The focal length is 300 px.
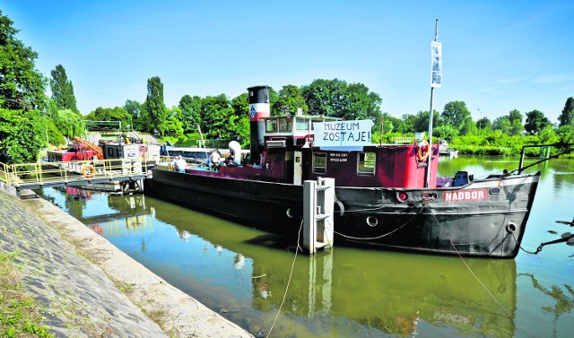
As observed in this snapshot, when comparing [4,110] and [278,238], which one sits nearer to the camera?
[278,238]

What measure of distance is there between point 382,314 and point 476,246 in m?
3.99

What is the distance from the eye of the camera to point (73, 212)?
15.3m

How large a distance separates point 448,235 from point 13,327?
916 centimetres

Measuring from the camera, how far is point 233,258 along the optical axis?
934 cm

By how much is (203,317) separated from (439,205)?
22.1 ft

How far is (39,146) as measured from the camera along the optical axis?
20.8 m

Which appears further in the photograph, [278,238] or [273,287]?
[278,238]

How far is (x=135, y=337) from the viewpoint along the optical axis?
3689 millimetres

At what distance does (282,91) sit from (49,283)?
54430 millimetres

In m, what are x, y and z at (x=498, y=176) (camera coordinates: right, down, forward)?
(5.69, 0.19, 8.17)

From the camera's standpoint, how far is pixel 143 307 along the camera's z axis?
5180mm

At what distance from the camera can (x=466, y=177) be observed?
9.73 m

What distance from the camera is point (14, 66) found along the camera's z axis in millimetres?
18938

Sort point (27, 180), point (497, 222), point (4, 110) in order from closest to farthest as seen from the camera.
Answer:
1. point (497, 222)
2. point (27, 180)
3. point (4, 110)

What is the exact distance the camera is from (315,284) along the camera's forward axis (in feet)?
25.3

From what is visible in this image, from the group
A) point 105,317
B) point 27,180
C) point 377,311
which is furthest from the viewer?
point 27,180

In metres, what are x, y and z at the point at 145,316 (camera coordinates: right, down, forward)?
(-2.28, 2.37, 4.89)

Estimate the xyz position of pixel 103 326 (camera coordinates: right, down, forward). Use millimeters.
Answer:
(-2101, 1808, 3473)

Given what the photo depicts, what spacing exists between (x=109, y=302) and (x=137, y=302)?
905mm

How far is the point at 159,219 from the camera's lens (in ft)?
46.4

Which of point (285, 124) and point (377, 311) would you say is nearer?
point (377, 311)

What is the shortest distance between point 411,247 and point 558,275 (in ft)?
12.0
